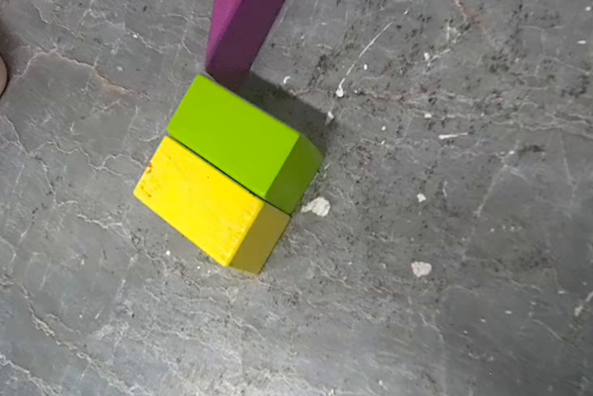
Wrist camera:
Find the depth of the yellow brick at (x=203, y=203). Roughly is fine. 9 inches
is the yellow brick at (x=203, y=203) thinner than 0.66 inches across no
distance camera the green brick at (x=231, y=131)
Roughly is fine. 9 inches
